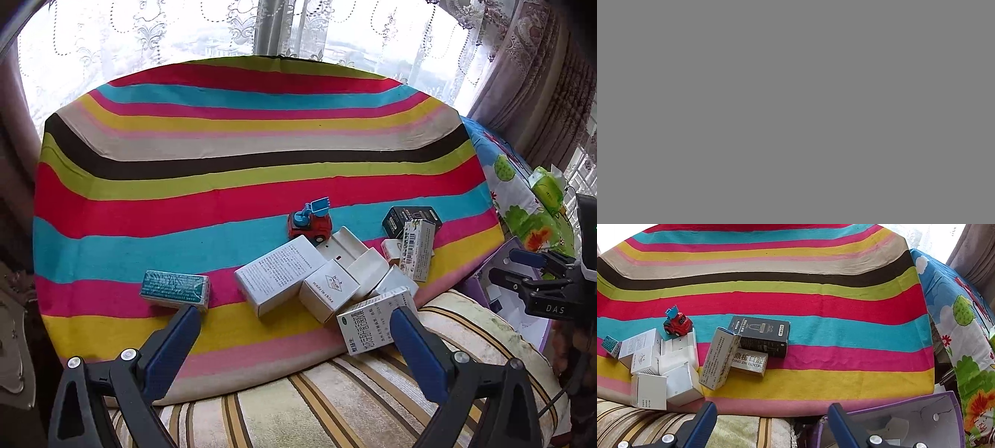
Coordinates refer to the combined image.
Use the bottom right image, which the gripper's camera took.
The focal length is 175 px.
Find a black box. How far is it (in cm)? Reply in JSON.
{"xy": [763, 336], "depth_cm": 22.6}
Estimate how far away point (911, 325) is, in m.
0.27
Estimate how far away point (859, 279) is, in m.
0.36
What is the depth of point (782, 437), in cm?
18.6
